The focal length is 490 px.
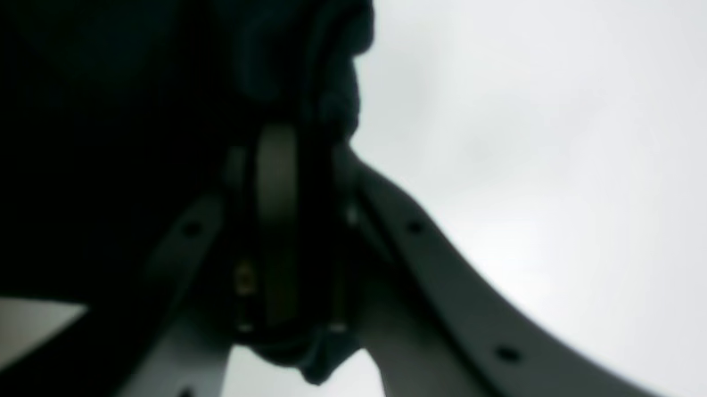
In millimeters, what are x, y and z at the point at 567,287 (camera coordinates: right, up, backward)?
(82, -34, -199)

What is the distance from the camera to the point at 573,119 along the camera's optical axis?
0.632 feet

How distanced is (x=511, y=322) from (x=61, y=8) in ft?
0.42

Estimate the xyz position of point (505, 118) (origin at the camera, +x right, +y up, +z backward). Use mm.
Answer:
(55, 30, -185)

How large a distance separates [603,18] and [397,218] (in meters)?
0.15

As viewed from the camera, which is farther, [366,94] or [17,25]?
[366,94]

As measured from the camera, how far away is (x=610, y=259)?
0.667 feet

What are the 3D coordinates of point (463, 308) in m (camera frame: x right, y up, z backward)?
(0.014, -0.014, -0.066)

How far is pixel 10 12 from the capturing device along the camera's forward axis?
0.388 ft

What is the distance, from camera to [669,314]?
0.21 m

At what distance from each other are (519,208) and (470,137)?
3.3 centimetres

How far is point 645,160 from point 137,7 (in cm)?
19.1

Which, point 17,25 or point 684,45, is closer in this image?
point 17,25

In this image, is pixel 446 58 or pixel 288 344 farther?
pixel 446 58

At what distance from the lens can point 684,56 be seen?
203 mm

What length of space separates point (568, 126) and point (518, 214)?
0.125 feet

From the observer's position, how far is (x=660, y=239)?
0.21 m

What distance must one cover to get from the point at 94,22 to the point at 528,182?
15.5cm

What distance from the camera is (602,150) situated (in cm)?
19.7

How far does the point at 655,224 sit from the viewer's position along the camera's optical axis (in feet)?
0.68

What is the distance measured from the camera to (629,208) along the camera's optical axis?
20.3 centimetres
